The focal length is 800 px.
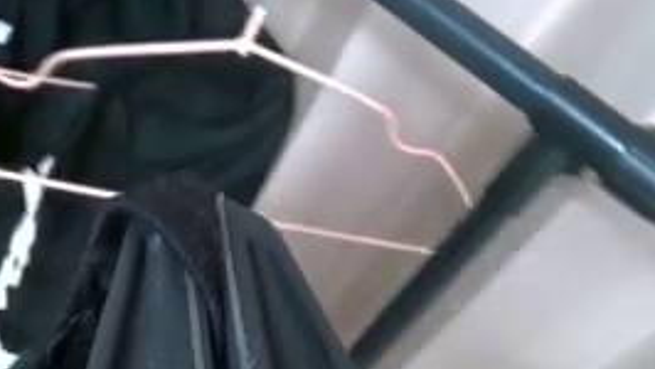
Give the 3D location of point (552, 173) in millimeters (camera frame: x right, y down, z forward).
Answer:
(107, -4, 428)

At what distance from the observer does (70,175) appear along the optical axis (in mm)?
638

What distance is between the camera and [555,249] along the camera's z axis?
0.668m

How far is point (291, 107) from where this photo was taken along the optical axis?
28.91 inches

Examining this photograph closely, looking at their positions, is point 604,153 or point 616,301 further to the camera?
point 616,301

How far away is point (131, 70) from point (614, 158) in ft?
1.195

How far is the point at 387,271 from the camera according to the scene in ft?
2.630

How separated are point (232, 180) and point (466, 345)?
253mm

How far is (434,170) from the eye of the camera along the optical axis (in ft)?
2.472

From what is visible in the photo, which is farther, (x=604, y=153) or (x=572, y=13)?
(x=572, y=13)

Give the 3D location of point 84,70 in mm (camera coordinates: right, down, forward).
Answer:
(-189, -91, 617)

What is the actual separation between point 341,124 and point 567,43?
185 millimetres

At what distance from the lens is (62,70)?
618 millimetres

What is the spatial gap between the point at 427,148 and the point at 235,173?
170 millimetres

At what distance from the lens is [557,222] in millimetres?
650

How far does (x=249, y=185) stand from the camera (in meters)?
0.764

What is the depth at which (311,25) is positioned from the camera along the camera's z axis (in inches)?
30.16

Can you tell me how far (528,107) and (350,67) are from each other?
30.0 cm

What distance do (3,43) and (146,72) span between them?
0.372ft

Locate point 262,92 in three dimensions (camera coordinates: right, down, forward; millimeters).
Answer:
(-57, -78, 703)
